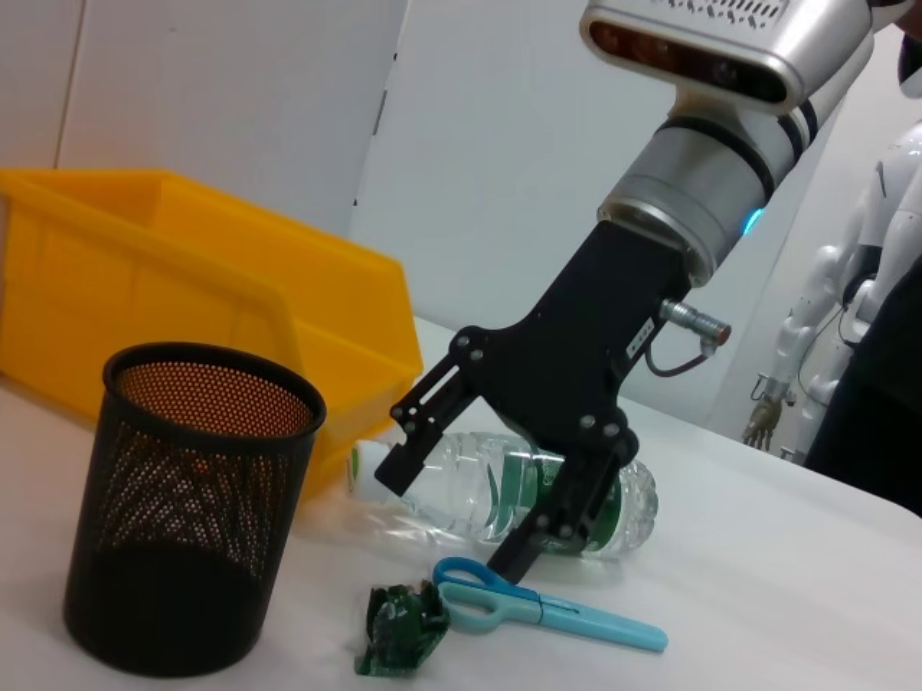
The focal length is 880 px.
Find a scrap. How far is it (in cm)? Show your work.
Location: (405, 631)
Edge pixels: (367, 622), (443, 639)
Span in the image = sqrt((443 - 367)**2 + (639 - 622)**2) = 78 px
True span ~ 3.3 cm
Depth = focal length * true span / span in the image = 880 * 3.3 / 78 = 37.2 cm
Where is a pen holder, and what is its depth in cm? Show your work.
Location: (189, 534)
Edge pixels: (84, 494), (289, 530)
Span in the image = sqrt((289 - 84)**2 + (530 - 494)**2) = 208 px
True span ~ 7.5 cm
Depth = focal length * true span / span in the image = 880 * 7.5 / 208 = 31.7 cm
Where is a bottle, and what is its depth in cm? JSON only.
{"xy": [461, 482], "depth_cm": 47.3}
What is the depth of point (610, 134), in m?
0.82
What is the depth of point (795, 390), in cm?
241.5
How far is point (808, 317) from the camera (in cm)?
231.6
